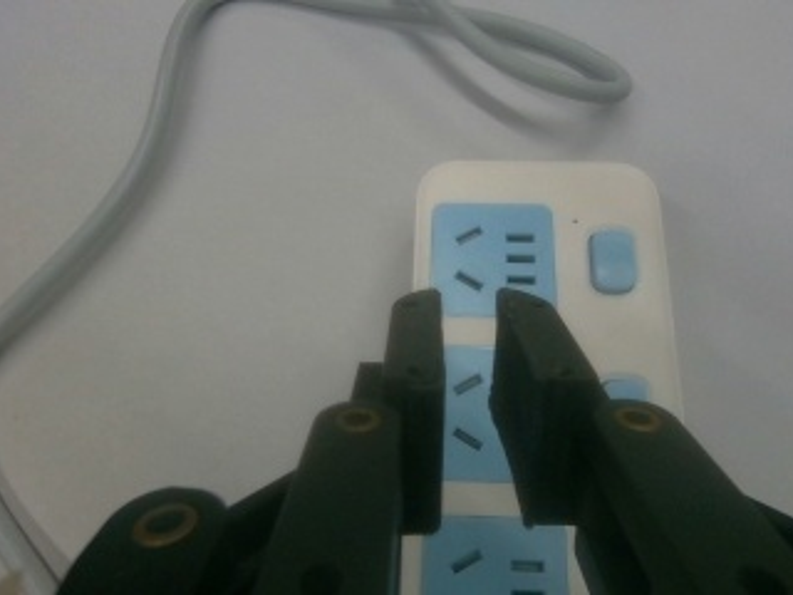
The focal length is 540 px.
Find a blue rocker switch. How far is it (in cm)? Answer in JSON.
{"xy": [613, 256], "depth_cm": 14.7}
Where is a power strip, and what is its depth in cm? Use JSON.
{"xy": [491, 249], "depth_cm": 15.0}
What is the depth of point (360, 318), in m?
0.176
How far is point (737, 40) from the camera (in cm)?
20.4
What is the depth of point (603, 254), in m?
0.147
